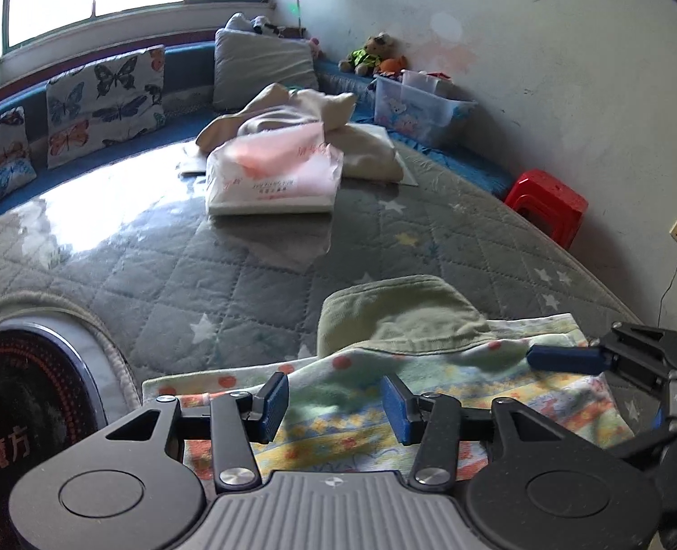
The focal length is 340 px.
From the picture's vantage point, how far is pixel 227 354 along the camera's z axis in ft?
0.643

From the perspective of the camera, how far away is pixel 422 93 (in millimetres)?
1275

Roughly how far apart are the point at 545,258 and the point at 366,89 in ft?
5.029

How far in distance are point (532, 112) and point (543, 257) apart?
49.75 inches

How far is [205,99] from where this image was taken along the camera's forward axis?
1.494 meters

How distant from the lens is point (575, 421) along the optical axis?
167 millimetres

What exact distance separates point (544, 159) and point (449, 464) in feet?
5.157

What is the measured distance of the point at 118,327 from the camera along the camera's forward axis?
195 mm

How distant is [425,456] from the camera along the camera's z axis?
0.066 meters

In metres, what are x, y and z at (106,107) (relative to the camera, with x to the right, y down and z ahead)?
(-1.036, -0.781, 1.102)

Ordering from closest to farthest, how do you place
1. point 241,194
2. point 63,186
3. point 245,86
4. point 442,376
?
1. point 442,376
2. point 241,194
3. point 63,186
4. point 245,86

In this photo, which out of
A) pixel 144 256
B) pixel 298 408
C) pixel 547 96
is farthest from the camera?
pixel 547 96

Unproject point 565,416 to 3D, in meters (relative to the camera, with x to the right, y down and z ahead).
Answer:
(0.153, 0.091, 0.172)

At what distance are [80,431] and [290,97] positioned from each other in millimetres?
466

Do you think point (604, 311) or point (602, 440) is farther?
point (604, 311)

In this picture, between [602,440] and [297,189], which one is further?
[297,189]

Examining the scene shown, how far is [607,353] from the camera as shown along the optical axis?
15.2 cm

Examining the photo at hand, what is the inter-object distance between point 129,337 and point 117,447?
0.160 metres

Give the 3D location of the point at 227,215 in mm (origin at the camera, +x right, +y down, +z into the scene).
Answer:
(-104, -57, 301)

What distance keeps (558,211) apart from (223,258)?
3.883ft

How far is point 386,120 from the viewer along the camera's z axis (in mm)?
1473

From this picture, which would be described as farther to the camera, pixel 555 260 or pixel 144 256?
pixel 555 260

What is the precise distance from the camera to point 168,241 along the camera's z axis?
0.265 meters
